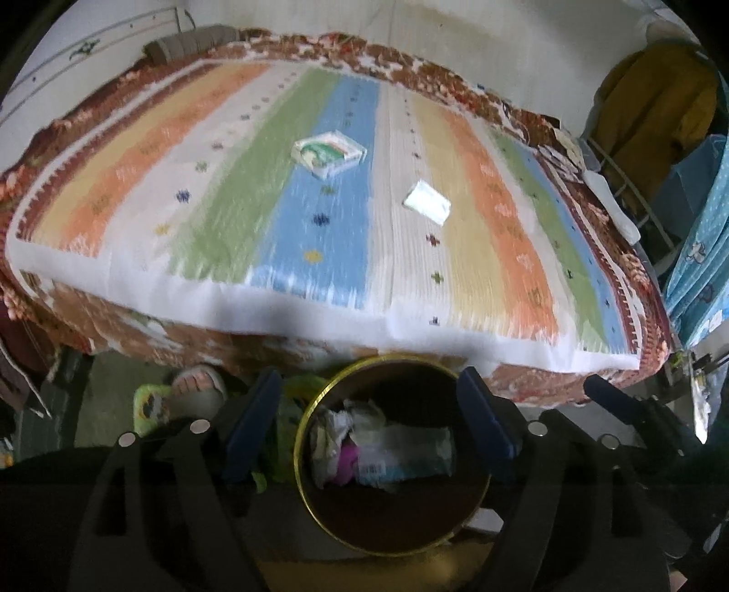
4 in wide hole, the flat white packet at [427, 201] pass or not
yes
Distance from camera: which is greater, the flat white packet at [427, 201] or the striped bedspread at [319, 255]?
the flat white packet
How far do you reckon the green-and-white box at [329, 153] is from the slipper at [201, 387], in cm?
45.0 cm
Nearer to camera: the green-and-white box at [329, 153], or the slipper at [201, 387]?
the green-and-white box
